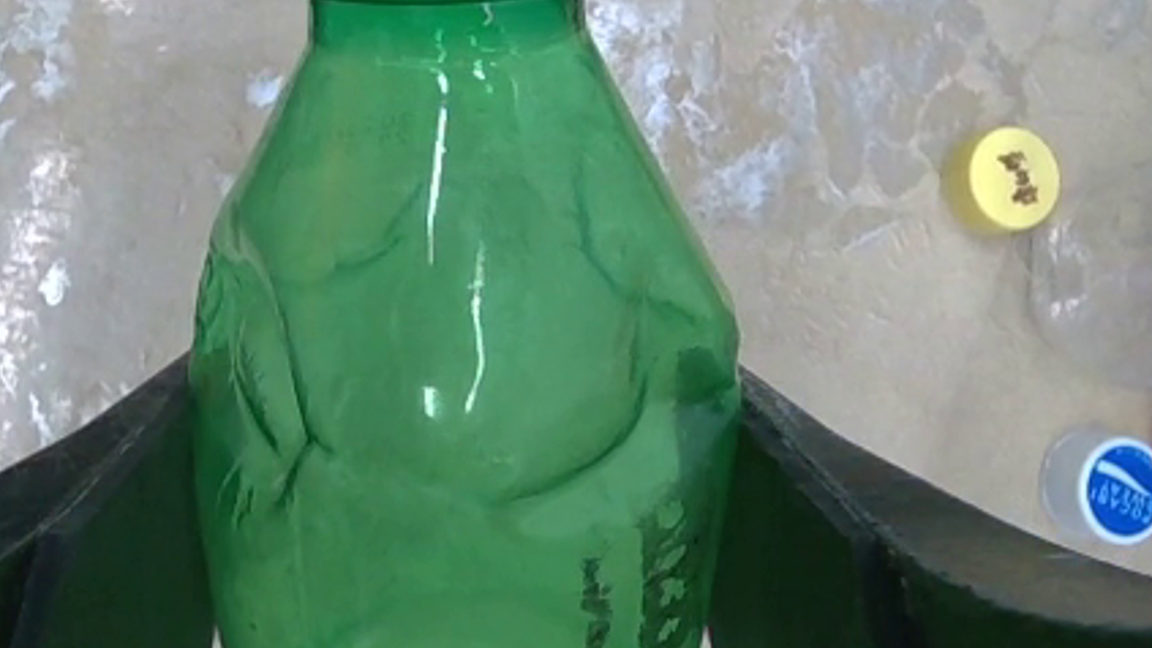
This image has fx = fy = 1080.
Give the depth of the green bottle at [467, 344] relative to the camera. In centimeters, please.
9.4 cm

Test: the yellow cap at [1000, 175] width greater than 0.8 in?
yes

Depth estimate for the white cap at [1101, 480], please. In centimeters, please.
29.0 cm

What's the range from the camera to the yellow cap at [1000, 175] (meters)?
0.295 m

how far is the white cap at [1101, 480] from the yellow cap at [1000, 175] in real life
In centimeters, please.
8.8 cm

